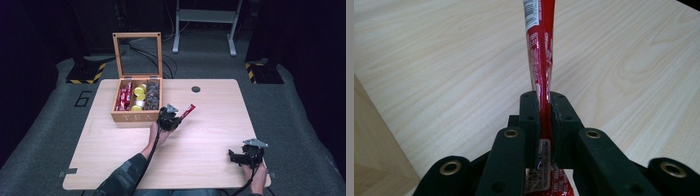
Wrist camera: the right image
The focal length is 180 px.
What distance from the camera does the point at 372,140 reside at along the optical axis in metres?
0.104

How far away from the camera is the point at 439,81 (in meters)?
0.174

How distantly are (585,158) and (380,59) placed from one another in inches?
8.55

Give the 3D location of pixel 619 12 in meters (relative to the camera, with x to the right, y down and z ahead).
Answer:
(0.138, -0.128, 0.263)

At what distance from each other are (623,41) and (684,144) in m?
0.137

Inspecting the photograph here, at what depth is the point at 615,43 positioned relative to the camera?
22.5cm

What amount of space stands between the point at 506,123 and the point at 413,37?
0.153 metres

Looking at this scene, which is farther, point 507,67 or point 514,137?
point 507,67

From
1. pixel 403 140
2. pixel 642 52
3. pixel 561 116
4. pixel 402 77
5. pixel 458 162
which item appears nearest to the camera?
pixel 458 162

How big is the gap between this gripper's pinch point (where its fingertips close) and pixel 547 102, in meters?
0.017

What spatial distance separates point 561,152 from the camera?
0.081 m

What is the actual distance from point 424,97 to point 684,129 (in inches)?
9.80

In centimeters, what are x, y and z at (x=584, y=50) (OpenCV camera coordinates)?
(6.9, -5.8, 21.4)

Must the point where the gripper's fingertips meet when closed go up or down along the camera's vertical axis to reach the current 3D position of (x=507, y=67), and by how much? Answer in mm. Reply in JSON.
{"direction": "up", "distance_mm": 39}

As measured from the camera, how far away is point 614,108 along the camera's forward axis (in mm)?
174

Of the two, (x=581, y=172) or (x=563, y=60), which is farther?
(x=563, y=60)

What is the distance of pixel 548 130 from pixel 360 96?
0.511 ft

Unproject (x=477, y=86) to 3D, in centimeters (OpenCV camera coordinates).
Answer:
(-4.9, -1.2, 17.5)

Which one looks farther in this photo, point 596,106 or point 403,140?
point 596,106

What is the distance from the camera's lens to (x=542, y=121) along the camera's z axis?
0.092 meters

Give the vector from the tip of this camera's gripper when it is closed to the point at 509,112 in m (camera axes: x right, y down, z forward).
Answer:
(-0.026, 0.005, 0.049)

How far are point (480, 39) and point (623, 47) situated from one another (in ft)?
0.585

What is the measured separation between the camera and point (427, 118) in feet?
0.502

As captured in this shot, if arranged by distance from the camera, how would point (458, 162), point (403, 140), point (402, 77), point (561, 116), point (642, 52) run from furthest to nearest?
point (642, 52), point (402, 77), point (403, 140), point (561, 116), point (458, 162)

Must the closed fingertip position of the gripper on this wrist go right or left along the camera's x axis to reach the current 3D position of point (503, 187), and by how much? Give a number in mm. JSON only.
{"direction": "left", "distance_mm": 16}

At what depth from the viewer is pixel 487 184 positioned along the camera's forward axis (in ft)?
0.161

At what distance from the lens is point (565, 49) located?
211 millimetres
